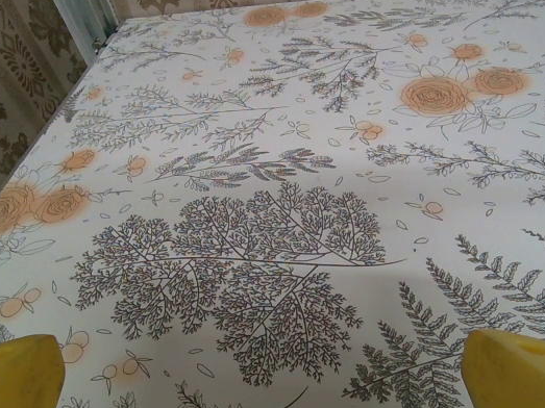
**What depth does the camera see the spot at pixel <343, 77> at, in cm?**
about 28.6 centimeters

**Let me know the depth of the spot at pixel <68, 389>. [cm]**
about 16.7 centimeters

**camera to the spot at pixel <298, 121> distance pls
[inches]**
about 10.3 inches

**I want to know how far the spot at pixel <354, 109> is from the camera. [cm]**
about 26.1 centimeters

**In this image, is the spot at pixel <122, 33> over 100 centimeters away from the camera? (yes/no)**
no

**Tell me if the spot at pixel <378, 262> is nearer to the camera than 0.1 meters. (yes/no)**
no

